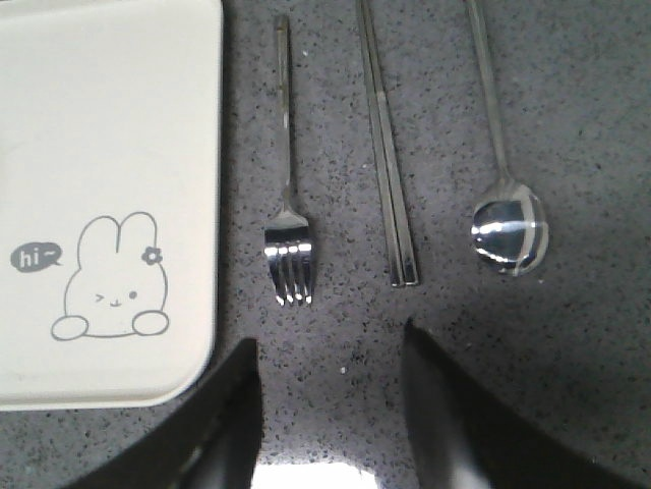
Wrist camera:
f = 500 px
If the aim is to nudge the fork handle @ (281, 20) so it ends up further from the spoon @ (510, 231), should the gripper contact the fork handle @ (281, 20) on its left or right side from the camera's perspective? Answer: right
To centre the spoon @ (510, 231) in the photo, should the spoon @ (510, 231) be slid left or right, as seen from the camera? Answer: left
If a robot told to pick up whichever of the slim handle @ (478, 20) or the fork handle @ (281, 20) is on the right grabbed the wrong one, which did it grab? Answer: the fork handle
If a waterline drawn on the image rose steadily from its bottom edge, which of the spoon @ (510, 231) or the fork handle @ (281, 20) would it reach last? Answer: the fork handle
Turn the image a quarter turn counterclockwise. Which of the spoon @ (510, 231) or the slim handle @ (478, 20) would then be further right? Answer: the spoon
